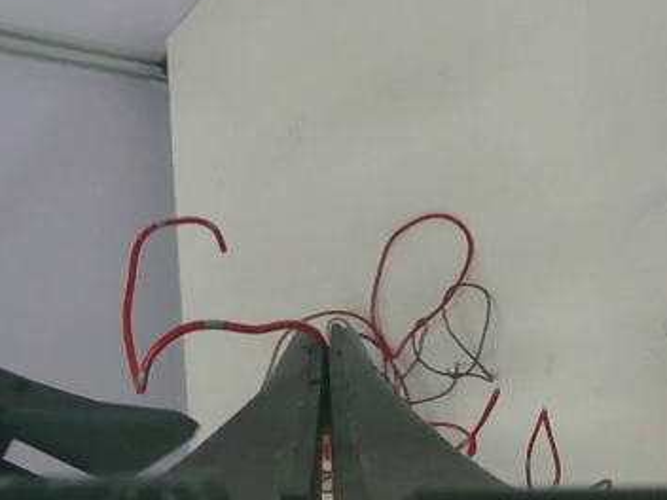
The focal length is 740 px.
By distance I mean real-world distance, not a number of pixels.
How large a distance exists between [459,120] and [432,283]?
0.386 ft

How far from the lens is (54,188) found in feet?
2.954

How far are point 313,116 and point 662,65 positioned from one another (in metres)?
0.336

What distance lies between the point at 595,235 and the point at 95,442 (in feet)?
0.963

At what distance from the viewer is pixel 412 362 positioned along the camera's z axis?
0.549m

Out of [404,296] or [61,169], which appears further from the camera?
[61,169]

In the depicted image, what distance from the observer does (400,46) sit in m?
0.579

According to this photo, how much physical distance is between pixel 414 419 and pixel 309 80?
24.07 inches

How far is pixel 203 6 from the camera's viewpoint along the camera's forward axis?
2.858ft

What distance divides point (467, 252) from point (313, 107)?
23.7cm

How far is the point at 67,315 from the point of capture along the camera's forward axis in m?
0.876

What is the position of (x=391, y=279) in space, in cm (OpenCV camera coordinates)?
(4.5, 2.3, 57.2)

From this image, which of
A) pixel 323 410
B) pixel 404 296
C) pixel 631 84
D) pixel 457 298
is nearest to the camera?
pixel 323 410

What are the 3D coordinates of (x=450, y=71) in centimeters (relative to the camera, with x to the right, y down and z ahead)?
(8.4, -12.9, 53.2)

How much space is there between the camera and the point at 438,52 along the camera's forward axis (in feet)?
1.786

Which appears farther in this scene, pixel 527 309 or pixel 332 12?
pixel 332 12

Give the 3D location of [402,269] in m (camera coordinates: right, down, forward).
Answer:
(0.053, 0.015, 0.563)

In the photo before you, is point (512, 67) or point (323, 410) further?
point (512, 67)

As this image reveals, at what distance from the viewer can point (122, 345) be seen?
90.7 cm

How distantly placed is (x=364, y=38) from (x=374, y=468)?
0.574m

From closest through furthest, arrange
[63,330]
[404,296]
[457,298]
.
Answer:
1. [457,298]
2. [404,296]
3. [63,330]

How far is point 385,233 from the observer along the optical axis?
0.582m

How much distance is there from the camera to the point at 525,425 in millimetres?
462
